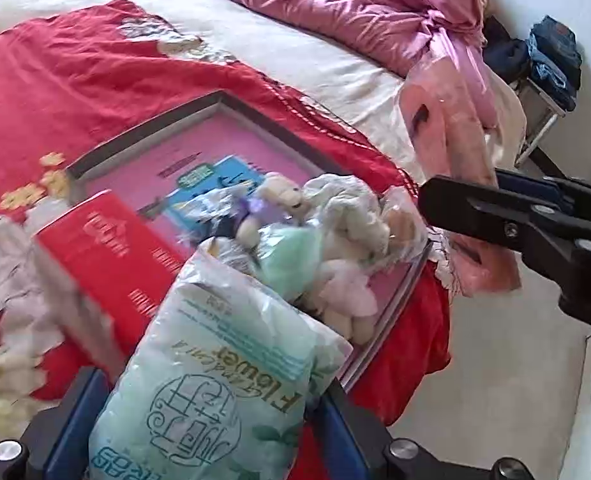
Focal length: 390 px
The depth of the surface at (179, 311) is 10.0 centimeters.
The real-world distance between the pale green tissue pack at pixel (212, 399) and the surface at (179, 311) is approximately 2.5 centimeters.
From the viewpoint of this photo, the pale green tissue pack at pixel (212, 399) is 9.1 centimeters away.
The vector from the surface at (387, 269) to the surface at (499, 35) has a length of 200.1 centimeters.
